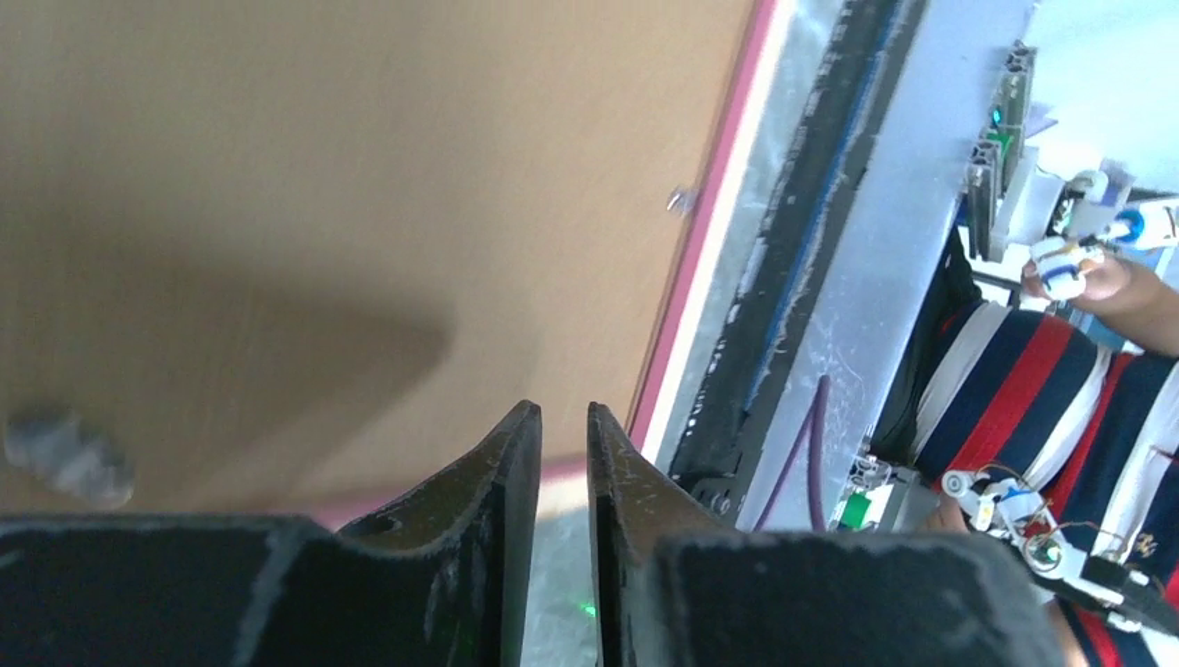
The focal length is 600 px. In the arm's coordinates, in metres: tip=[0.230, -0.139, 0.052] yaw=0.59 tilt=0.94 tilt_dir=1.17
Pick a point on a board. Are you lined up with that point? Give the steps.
Board: pixel (348, 167)
Where the gripper would land if lowered straight down: (451, 353)
Offset right in the picture ~ -0.024 m
Offset up in the picture ~ 0.056 m
Picture right, in the arm's axes = (cos(yaw), sin(yaw)) = (cos(0.59), sin(0.59)) = (0.831, 0.556)
Picture up, in the arm's axes = (-sin(yaw), cos(yaw)) = (-0.556, 0.831)
Move = offset right * picture right + offset up * picture up = -0.024 * (0.831, 0.556) + 0.056 * (-0.556, 0.831) = (-0.051, 0.033) m
Goal = tip + move = (0.230, -0.139) + (-0.051, 0.033) = (0.179, -0.106) m
Length of the move = sqrt((-0.051)**2 + 0.033**2) = 0.061 m
Lined up (within 0.02 m)? 0.061 >= 0.02, so no
